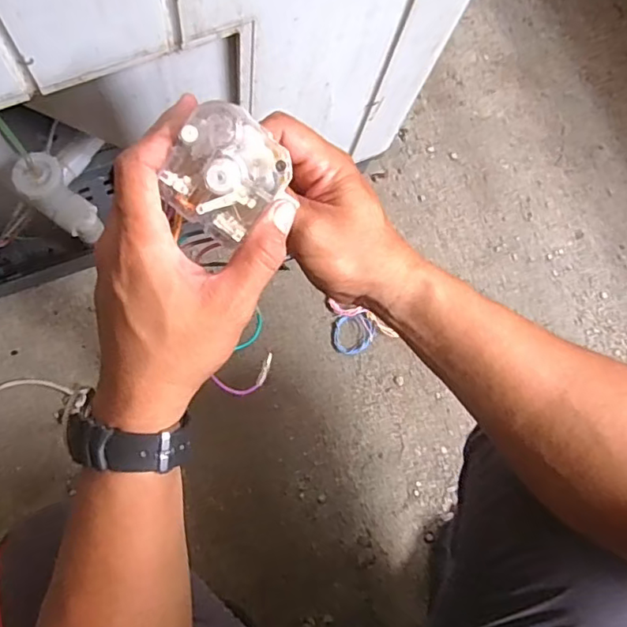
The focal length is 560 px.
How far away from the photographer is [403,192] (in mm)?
879

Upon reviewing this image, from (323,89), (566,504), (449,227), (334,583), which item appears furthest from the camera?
(449,227)

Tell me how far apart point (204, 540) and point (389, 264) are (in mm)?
524

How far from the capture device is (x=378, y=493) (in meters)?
0.772

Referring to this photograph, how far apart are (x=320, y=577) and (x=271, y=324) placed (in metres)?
0.333

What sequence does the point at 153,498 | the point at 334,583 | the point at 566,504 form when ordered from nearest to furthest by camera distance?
the point at 153,498 < the point at 566,504 < the point at 334,583

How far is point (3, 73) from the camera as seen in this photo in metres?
0.338

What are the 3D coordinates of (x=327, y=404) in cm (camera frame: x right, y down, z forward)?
(1.3, 12.5, 79.3)

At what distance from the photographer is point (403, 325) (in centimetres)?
37.1

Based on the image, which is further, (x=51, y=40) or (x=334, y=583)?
(x=334, y=583)

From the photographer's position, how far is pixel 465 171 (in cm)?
89.6

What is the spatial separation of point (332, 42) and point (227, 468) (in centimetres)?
53.0

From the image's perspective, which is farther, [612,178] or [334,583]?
[612,178]

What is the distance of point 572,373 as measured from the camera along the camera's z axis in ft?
1.157

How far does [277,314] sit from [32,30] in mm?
531

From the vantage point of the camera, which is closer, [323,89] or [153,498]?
[153,498]

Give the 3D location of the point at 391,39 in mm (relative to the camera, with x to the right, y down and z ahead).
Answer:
(66, -244, 505)

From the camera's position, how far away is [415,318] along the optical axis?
365 millimetres

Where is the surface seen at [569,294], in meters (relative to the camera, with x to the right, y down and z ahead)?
(0.363, -0.028, 0.869)

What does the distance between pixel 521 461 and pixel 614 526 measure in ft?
0.190

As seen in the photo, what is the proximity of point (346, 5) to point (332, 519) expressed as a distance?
1.971 ft

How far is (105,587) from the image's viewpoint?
0.292m

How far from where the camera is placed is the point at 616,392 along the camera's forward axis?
348 millimetres
